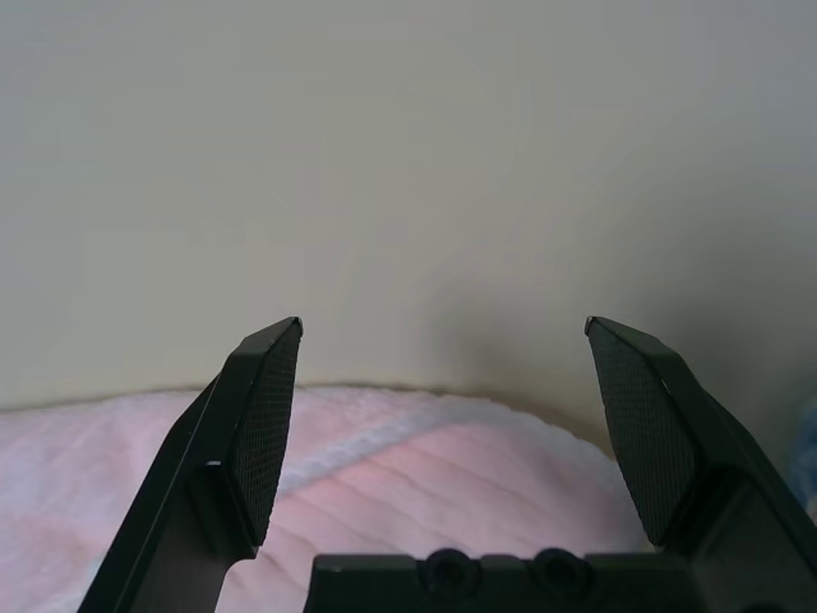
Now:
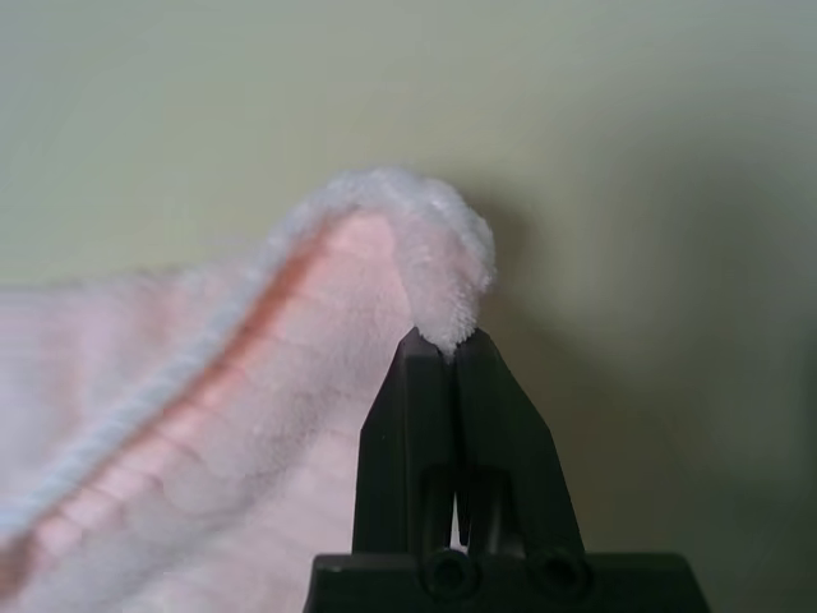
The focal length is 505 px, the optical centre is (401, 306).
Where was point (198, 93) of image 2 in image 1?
[293, 242]
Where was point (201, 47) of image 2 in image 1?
[296, 211]
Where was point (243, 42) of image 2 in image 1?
[326, 209]
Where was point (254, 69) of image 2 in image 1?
[333, 227]
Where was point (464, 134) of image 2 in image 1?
[481, 274]
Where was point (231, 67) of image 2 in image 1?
[317, 225]
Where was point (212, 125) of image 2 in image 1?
[301, 264]
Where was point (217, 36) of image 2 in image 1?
[308, 204]
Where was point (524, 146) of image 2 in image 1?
[525, 282]
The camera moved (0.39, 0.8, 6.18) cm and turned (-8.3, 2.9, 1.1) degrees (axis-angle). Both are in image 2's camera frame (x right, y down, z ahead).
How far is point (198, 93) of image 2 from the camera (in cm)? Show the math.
Same point in image 1: (293, 242)
Lens distortion: small
Corrected for the turn = (293, 242) rotated by (8.3, -2.9, -1.1) degrees = (260, 167)
Shift in y = 167 − 93 = 74 px
Pixels from centre = 167 − 306 = -139 px
Depth = (focal length × move down − pixels from centre × move ahead) / shift = (505 × 0.8 − (-139) × 6.18) / 74 = (404 − (-859.02)) / 74 = 1263.02 / 74 = 17.1 cm
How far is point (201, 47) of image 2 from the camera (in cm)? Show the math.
Same point in image 1: (296, 211)
Lens distortion: small
Corrected for the turn = (296, 211) rotated by (8.3, -2.9, -1.1) degrees = (262, 133)
Shift in y = 133 − 47 = 86 px
Pixels from centre = 133 − 306 = -173 px
Depth = (focal length × move down − pixels from centre × move ahead) / shift = (505 × 0.8 − (-173) × 6.18) / 86 = (404 − (-1069.14)) / 86 = 1473.14 / 86 = 17.1 cm
